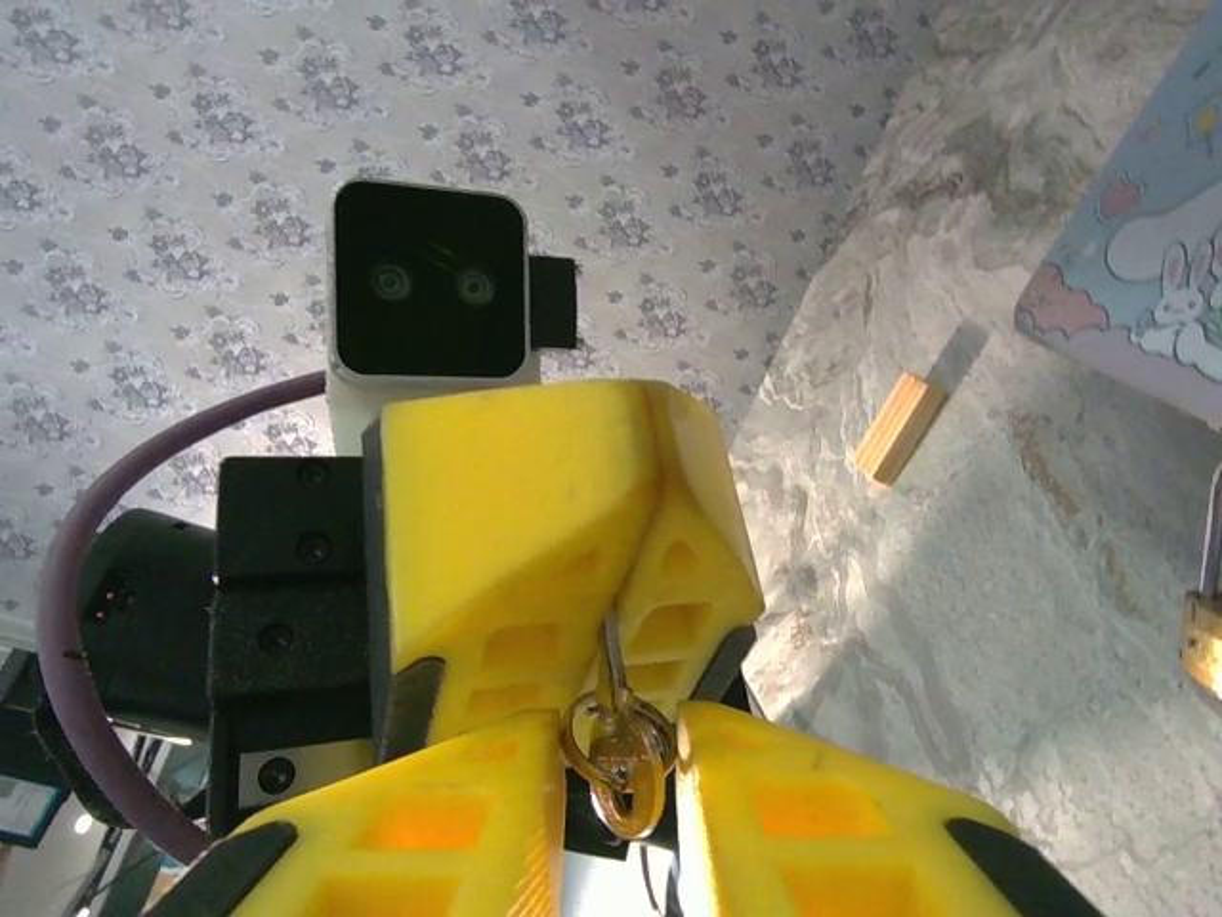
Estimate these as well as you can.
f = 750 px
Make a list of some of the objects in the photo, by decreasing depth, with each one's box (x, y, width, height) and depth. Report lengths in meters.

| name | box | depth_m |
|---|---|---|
| wooden block | [853, 373, 94, 112] | 0.405 |
| blue bunny box | [1014, 2, 208, 424] | 0.219 |

